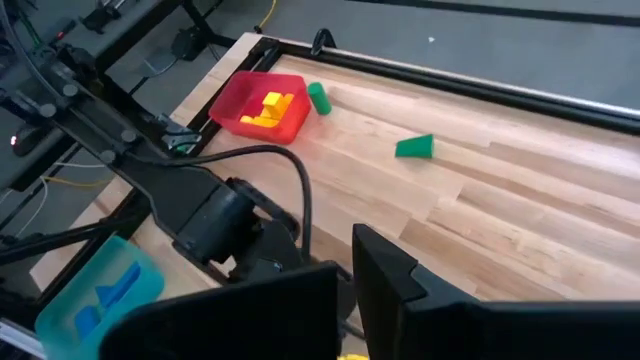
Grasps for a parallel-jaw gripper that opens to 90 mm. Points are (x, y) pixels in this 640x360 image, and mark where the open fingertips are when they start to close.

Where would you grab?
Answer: [[413, 164], [418, 133]]

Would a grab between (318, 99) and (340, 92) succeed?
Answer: No

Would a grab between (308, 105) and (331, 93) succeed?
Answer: Yes

